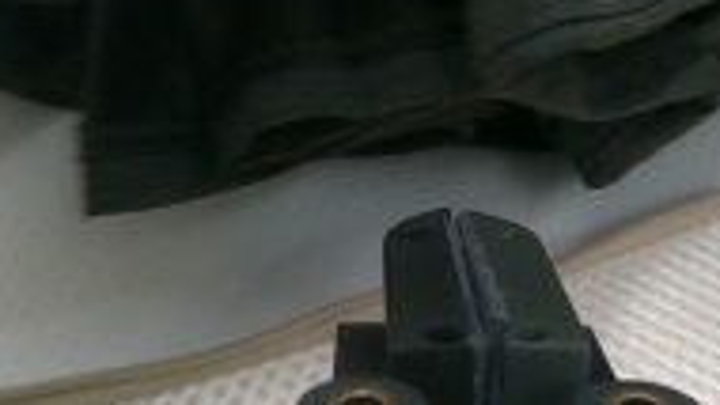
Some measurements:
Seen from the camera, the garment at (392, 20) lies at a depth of sixteen centimetres.
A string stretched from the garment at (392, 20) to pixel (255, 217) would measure five centimetres.
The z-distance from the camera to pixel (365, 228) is eighteen centimetres.
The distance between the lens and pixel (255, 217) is eighteen centimetres.
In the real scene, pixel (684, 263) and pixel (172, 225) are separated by eleven centimetres, point to point.
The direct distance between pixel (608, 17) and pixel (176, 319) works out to ten centimetres.
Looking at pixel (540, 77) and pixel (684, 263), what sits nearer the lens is pixel (540, 77).
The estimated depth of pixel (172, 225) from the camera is seventeen centimetres.
